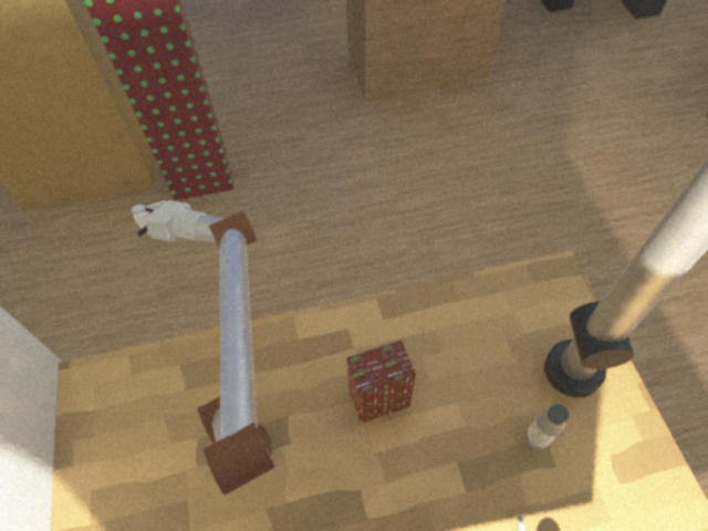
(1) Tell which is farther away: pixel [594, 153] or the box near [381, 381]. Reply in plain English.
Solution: Pixel [594, 153], I'd say.
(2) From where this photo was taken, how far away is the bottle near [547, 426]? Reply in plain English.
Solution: Estimated at 0.9 m.
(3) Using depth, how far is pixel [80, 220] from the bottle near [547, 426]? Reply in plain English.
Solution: I get 2.0 m.
